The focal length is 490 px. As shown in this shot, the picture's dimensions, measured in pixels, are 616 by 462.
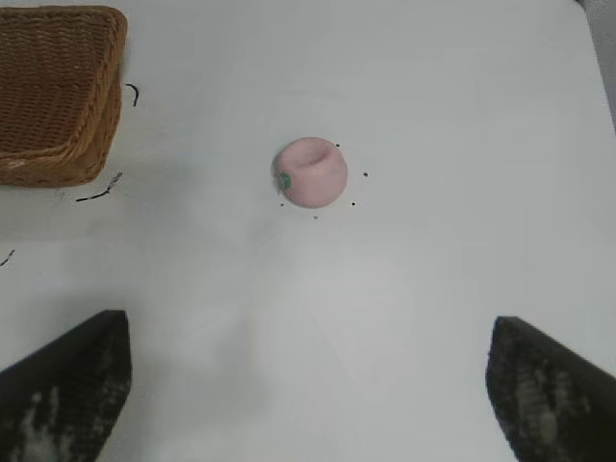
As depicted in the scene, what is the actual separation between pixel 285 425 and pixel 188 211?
20.7 cm

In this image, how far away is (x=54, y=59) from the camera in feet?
1.67

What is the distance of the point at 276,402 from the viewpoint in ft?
1.20

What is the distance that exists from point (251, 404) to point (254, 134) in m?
0.26

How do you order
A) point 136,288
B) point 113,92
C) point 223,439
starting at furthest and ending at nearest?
point 113,92
point 136,288
point 223,439

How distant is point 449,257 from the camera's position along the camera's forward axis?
41.9 centimetres

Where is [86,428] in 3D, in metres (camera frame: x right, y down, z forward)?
(-0.045, 0.042, 0.100)

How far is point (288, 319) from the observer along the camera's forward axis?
397 mm

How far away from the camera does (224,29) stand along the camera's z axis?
1.914 ft

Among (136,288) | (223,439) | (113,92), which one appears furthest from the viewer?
(113,92)

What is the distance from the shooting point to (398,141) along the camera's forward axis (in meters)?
0.49

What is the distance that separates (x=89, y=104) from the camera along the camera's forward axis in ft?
1.41

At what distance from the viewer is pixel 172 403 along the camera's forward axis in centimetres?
36.8

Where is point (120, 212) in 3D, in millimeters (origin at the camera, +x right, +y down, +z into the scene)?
(-175, -8, 456)

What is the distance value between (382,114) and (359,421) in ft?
0.97

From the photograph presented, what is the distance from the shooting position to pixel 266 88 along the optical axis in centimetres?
53.1

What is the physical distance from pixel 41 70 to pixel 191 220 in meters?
0.24

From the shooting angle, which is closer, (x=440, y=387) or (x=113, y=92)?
(x=440, y=387)

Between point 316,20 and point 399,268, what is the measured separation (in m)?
0.33

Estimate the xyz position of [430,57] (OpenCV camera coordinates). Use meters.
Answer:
(0.131, -0.179, 0.545)

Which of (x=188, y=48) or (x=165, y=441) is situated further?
(x=188, y=48)

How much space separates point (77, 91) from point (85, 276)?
21.7cm

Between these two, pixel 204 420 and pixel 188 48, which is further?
pixel 188 48
